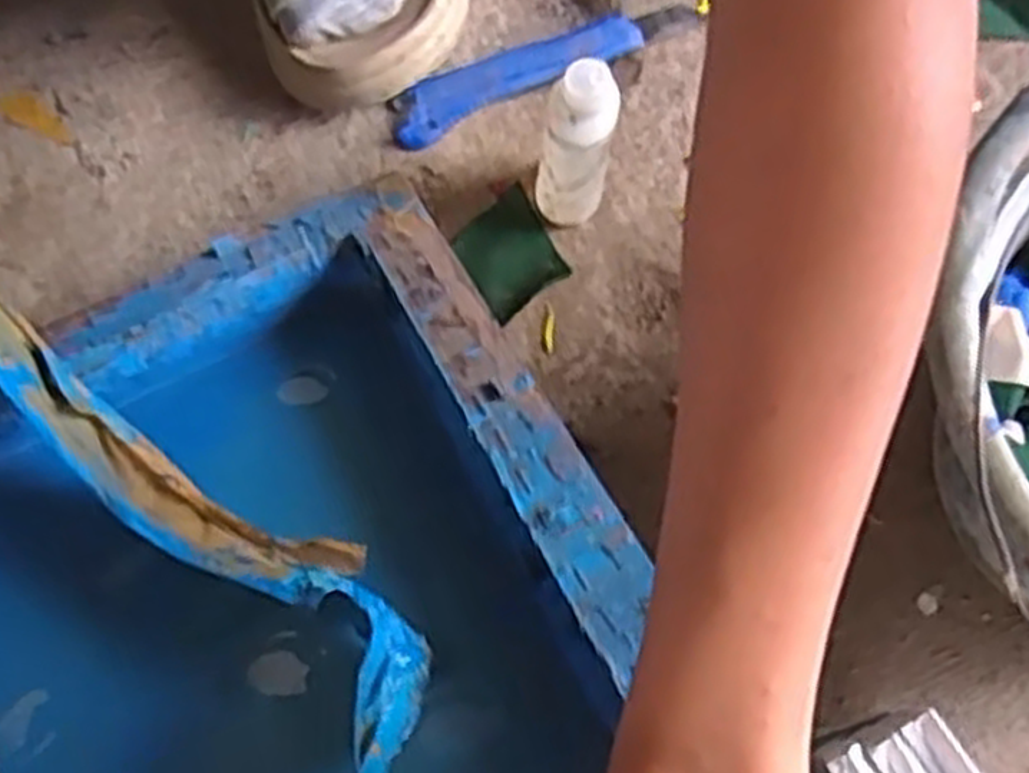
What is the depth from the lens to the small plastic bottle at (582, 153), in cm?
49.6
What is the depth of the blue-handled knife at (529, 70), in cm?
55.9
